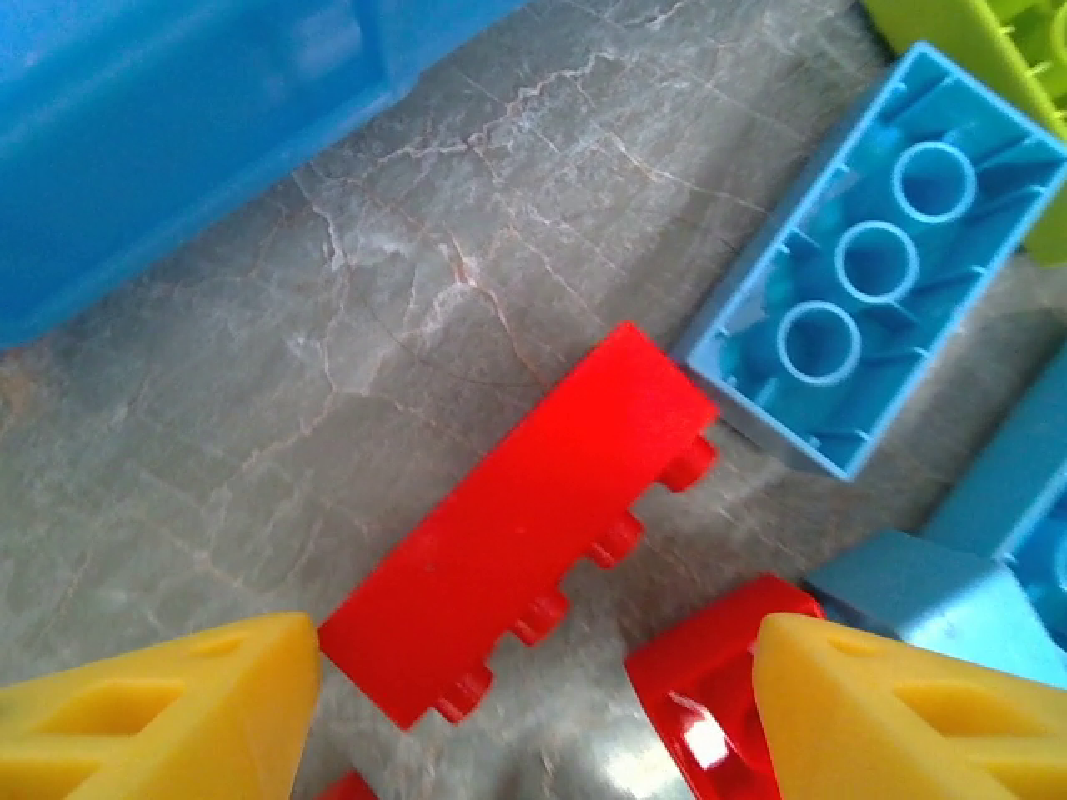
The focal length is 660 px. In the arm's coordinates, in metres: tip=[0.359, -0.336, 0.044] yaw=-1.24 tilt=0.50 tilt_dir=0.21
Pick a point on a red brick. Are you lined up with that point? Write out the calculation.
Red brick: at (519, 525)
Where the gripper would land: (532, 638)
Gap right in the image ≈ -0.002 m
Gap up in the image ≈ 0.018 m
Image right, in the arm's axes = (cos(yaw), sin(yaw)) = (cos(-1.24), sin(-1.24)) = (0.325, -0.946)
Image up, in the arm's axes = (-sin(yaw), cos(yaw)) = (0.946, 0.325)
Move = gap right · image right + gap up · image up = -0.002 · (0.325, -0.946) + 0.018 · (0.946, 0.325) = (0.016, 0.008) m
New position = tip + move = (0.359, -0.336) + (0.016, 0.008) = (0.375, -0.328) m
Length of the move = √(0.016² + 0.008²) = 0.018 m
Lined up (within 0.02 m)? 0.018 < 0.02, so yes
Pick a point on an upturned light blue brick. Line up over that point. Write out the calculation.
Upturned light blue brick: at (851, 292)
Where the gripper would land: (532, 638)
Gap right in the image ≈ 0.050 m
Gap up in the image ≈ 0.051 m
Image right, in the arm's axes = (cos(yaw), sin(yaw)) = (cos(-1.24), sin(-1.24)) = (0.325, -0.946)
Image up, in the arm's axes = (-sin(yaw), cos(yaw)) = (0.946, 0.325)
Move = gap right · image right + gap up · image up = 0.050 · (0.325, -0.946) + 0.051 · (0.946, 0.325) = (0.064, -0.031) m
New position = tip + move = (0.359, -0.336) + (0.064, -0.031) = (0.423, -0.367) m
Length of the move = √(0.064² + (-0.031)²) = 0.071 m
Lined up before the move (within 0.02 m)? 0.071 ≥ 0.02, so no
